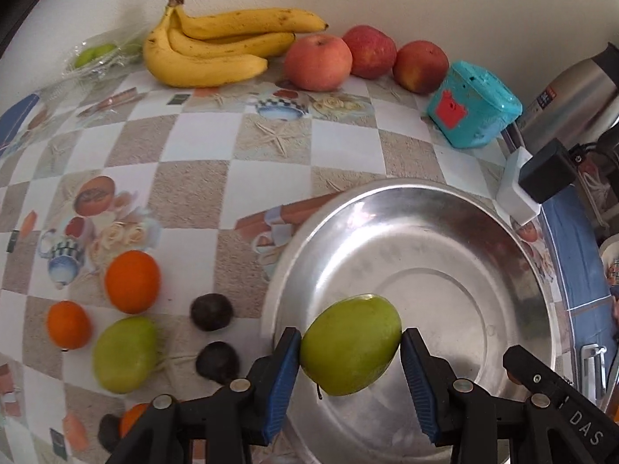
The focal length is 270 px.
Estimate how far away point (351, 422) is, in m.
0.15
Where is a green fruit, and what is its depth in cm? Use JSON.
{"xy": [349, 347], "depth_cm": 10.9}
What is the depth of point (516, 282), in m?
0.21
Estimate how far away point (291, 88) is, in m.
0.25
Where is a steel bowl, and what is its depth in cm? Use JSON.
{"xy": [417, 243], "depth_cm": 21.2}
